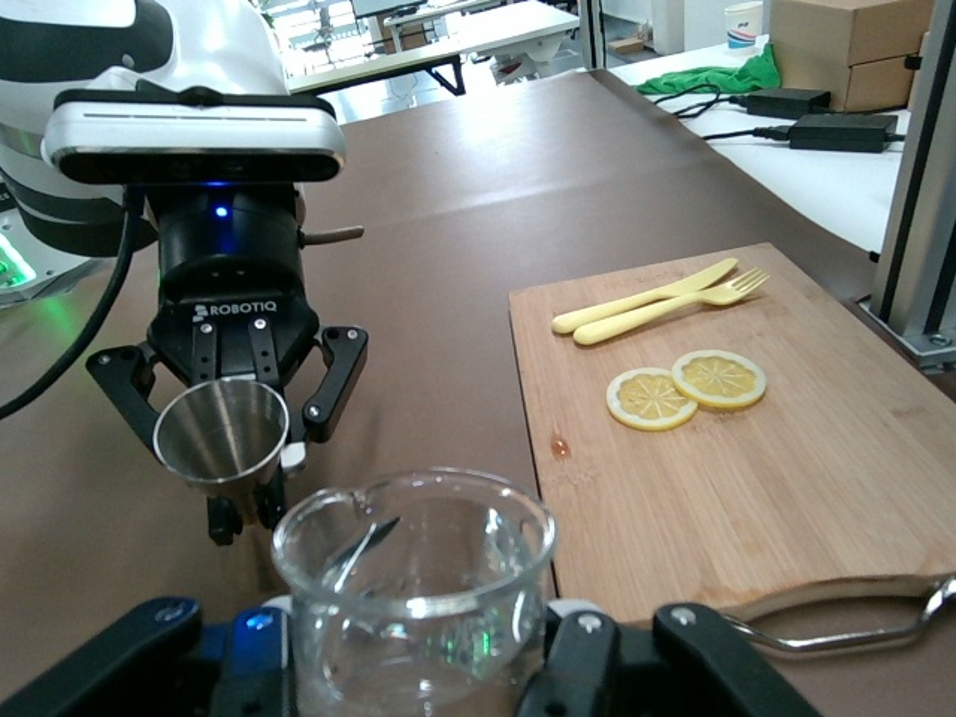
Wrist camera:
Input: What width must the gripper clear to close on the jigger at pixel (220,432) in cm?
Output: ~5.0cm
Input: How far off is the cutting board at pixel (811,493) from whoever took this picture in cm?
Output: ~29.5cm
